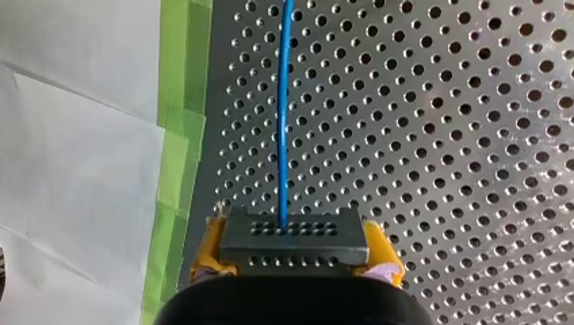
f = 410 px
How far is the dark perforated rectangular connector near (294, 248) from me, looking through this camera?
11.0 cm
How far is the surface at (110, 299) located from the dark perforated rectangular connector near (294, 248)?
48.1 cm
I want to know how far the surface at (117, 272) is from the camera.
49.3 cm
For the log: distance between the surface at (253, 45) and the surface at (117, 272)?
32.6 cm
